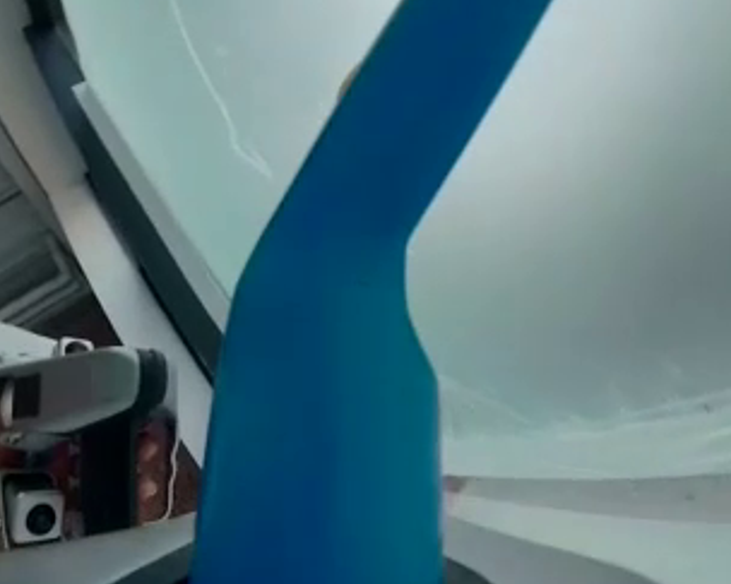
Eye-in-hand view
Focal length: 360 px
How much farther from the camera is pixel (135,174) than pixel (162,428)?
605 millimetres
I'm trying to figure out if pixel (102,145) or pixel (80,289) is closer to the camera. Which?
Pixel (102,145)
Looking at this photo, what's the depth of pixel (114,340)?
2313 millimetres
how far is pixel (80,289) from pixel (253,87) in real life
2551 millimetres
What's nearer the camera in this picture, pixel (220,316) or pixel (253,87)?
Pixel (253,87)
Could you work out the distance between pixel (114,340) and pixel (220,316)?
2268 millimetres
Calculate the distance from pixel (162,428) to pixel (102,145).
961 millimetres
